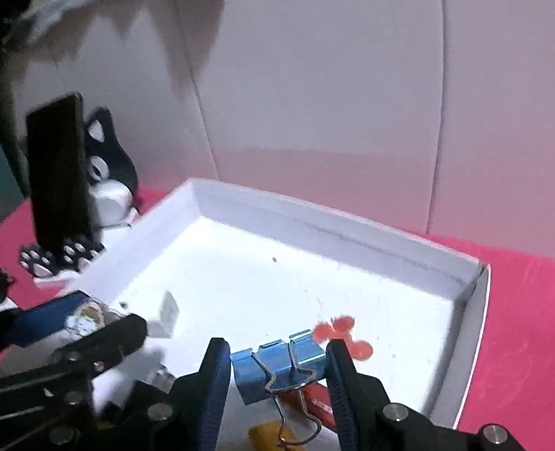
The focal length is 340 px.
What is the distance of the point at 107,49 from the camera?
0.266 m

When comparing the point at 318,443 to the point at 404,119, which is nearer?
the point at 318,443

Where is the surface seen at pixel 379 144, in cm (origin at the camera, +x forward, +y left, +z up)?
(23.5, -7.3, 6.0)

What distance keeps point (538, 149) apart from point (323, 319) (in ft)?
0.625

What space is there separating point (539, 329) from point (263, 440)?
0.189 metres

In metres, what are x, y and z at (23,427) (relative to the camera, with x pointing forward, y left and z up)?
(0.071, 0.081, -0.061)

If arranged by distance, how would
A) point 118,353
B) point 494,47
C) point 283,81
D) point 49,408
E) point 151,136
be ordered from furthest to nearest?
point 151,136, point 283,81, point 494,47, point 118,353, point 49,408

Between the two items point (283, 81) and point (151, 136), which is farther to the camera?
point (151, 136)

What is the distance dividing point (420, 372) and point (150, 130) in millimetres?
308

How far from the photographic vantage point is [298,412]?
0.162m

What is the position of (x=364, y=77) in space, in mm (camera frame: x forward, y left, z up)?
(209, -58, 101)

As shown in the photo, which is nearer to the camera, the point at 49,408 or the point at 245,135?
the point at 49,408

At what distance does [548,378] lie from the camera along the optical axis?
0.469 feet

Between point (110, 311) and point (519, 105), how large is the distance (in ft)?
0.898

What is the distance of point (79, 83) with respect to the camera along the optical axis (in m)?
0.306

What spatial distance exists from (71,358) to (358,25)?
238mm

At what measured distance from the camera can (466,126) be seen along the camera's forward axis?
0.198m

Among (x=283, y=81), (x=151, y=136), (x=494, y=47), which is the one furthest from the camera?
(x=151, y=136)

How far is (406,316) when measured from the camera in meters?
0.201

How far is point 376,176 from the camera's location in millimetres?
252

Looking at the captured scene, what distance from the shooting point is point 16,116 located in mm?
385

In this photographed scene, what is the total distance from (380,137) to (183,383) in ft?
0.678

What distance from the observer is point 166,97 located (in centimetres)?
28.0
